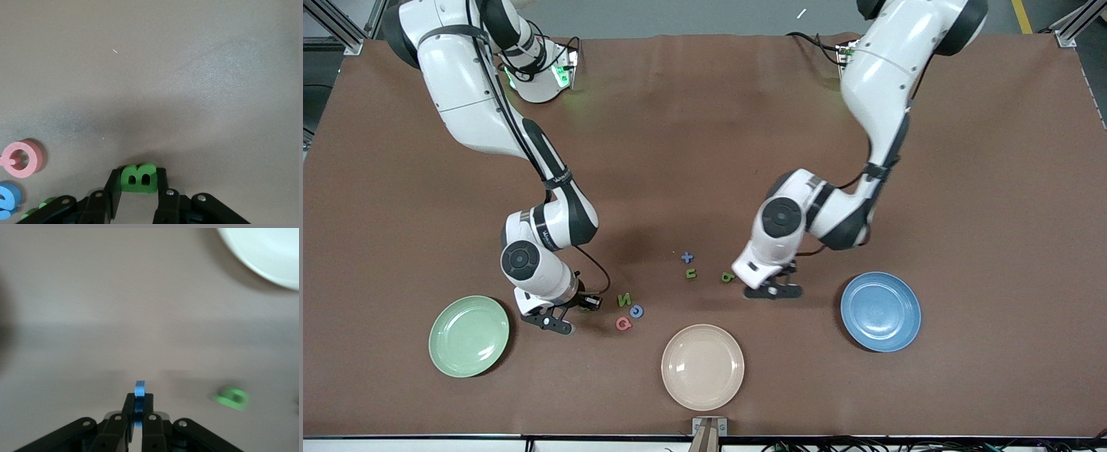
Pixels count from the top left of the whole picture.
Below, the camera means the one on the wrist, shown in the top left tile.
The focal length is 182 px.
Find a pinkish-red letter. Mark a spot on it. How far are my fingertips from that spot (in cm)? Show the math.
Where the fingertips would meet: pixel (138, 178), depth ≈ 16.4 cm
Pinkish-red letter: pixel (21, 159), depth ≈ 16.5 cm
Forward = object depth − fingertip depth = 16.5 − 16.4 = 0.1 cm
Right of the fingertips ≈ -10.8 cm
Down from the fingertips ≈ -1.7 cm
Distance = √(forward² + right² + down²) = √(0.1² + (-10.8)² + (-1.7)²) = 10.9 cm
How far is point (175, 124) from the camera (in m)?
0.154
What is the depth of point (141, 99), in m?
0.154
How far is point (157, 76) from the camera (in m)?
0.152
